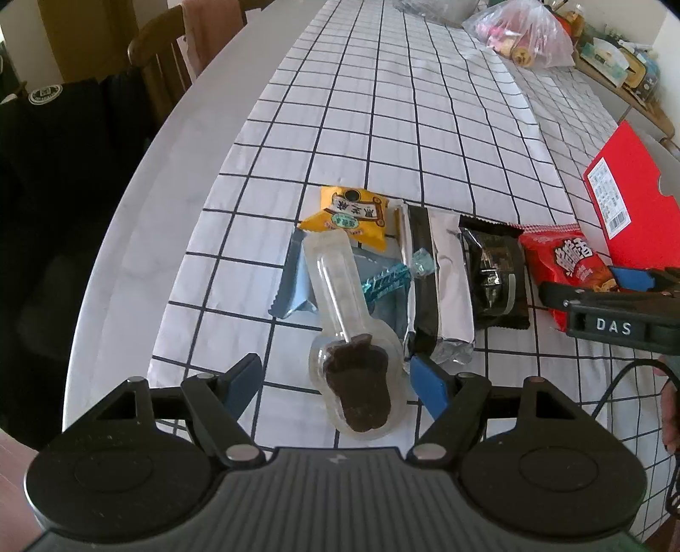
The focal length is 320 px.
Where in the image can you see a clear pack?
[357, 382]

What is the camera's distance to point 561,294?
177 mm

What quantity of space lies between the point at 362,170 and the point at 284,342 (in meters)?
0.154

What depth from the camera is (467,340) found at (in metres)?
0.175

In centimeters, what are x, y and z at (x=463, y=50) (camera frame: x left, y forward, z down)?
(-22.8, 42.3, -41.8)

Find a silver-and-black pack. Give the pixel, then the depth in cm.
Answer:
(437,280), 18.9 cm

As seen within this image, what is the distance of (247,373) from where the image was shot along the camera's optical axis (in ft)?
0.390

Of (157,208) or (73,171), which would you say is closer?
(157,208)

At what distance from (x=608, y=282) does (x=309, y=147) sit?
0.932 feet

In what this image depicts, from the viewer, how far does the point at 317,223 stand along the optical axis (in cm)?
20.3

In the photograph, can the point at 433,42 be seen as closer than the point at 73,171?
No

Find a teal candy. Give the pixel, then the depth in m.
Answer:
(395, 278), 0.179 m

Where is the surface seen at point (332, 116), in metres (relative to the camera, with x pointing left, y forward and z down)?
(0.004, 0.283, -0.164)

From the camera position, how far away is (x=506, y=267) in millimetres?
188

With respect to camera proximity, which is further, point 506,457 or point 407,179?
point 407,179

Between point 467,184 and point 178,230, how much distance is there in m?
0.243

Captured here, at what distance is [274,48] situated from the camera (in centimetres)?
35.5

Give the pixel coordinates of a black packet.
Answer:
[495,276]

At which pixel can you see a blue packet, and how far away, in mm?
(297,280), 181 mm

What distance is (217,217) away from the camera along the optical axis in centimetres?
22.1

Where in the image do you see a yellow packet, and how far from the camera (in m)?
[350,214], 0.203 m

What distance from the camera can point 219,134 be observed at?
0.263 m

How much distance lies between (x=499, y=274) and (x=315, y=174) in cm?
15.8
